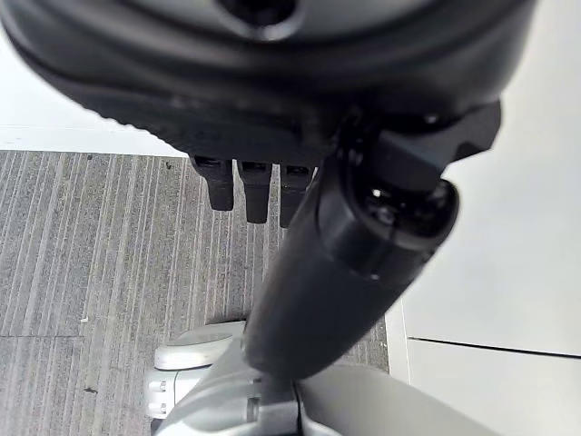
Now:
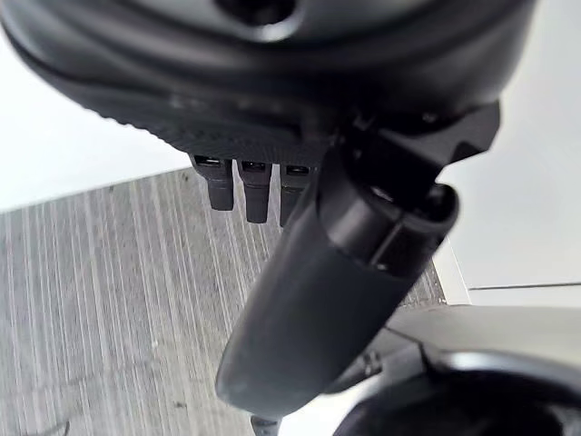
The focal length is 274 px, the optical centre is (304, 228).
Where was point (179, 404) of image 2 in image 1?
[89, 389]
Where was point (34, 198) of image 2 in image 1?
[8, 144]
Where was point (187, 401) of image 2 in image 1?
[99, 388]
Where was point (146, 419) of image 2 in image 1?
[51, 396]
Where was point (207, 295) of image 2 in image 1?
[155, 284]
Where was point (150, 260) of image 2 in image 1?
[107, 234]
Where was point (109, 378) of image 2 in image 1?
[25, 344]
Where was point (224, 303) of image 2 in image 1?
[170, 297]
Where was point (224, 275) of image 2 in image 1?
[179, 269]
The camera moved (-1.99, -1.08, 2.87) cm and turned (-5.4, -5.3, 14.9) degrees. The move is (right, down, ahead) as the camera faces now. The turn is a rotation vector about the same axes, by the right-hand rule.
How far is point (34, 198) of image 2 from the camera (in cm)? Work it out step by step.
In image 1: (8, 144)
Lens distortion: small
With the camera's turn undone = (8, 144) rotated by (5.4, 5.3, -14.9) degrees = (40, 196)
Shift in x = 40 - 34 = 6 px, too small to triangulate
Depth ≈ 64.2 cm
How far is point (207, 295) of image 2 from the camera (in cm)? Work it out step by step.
In image 1: (155, 284)
Lens distortion: small
With the camera's turn undone = (155, 284) rotated by (5.4, 5.3, -14.9) degrees = (203, 287)
Shift in y = 287 - 295 = -8 px, too small to triangulate
Depth ≈ 58.8 cm
